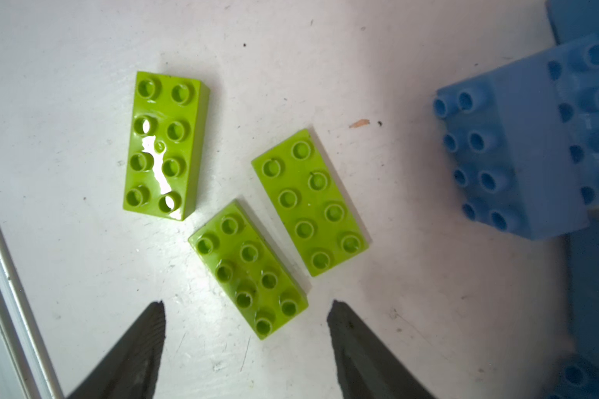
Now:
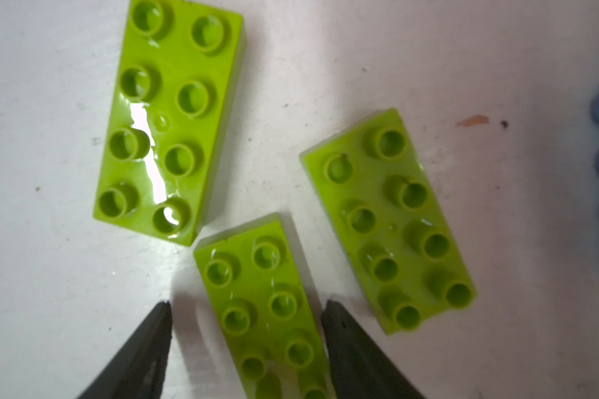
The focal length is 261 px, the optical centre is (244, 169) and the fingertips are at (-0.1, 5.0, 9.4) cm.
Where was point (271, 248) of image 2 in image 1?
[232, 220]
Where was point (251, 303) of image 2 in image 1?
[231, 261]
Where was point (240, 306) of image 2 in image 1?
[224, 263]
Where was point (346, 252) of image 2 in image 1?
[282, 221]
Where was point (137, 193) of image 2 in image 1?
[148, 190]
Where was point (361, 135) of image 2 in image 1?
[283, 146]
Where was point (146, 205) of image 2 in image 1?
[154, 197]
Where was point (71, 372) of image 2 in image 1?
[113, 324]
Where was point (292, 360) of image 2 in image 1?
[265, 287]
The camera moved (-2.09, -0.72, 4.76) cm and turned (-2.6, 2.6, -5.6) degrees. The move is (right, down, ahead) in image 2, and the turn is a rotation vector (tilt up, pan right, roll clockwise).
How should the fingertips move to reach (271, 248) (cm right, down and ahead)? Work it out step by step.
In image 1: (232, 220)
Lens distortion: small
Without the rotation = (232, 220) rotated by (2.6, -2.6, 5.6) degrees = (216, 206)
Shift in x = 216 - 271 = -55 px
Pixels from centre = 216 - 244 = -28 px
Depth = (focal length * move right - pixels from centre * move ahead) / shift = (261 * (-2.09) - (-28) * 4.76) / (-55) = (-545.49 - (-133.28)) / (-55) = -412.21 / (-55) = 7.5 cm
Right of the camera: about 0.8 cm
Down from the camera: about 2.1 cm
From the fingertips = (right, down, depth) - fingertips = (0.8, 2.1, 7.5) - (-0.1, 5.0, 9.4) = (0.9, -2.9, -1.9) cm
Is that point where the fingertips would close? no
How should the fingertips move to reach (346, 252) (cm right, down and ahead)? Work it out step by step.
In image 1: (282, 221)
Lens distortion: small
Without the rotation = (282, 221) rotated by (2.6, -2.6, 5.6) degrees = (265, 211)
Shift in x = 265 - 346 = -81 px
Pixels from centre = 265 - 244 = 21 px
Depth = (focal length * move right - pixels from centre * move ahead) / shift = (261 * (-2.09) - 21 * 4.76) / (-81) = (-545.49 - 99.96) / (-81) = -645.45 / (-81) = 8.0 cm
Right of the camera = (x - centre x) * depth / focal length = (346 - 244) * 8.0 / 261 = 3.1 cm
Down from the camera = (y - centre y) * depth / focal length = (252 - 169) * 8.0 / 261 = 2.5 cm
From the fingertips = (right, down, depth) - fingertips = (3.1, 2.5, 8.0) - (-0.1, 5.0, 9.4) = (3.2, -2.5, -1.4) cm
Is that point where the fingertips would close? no
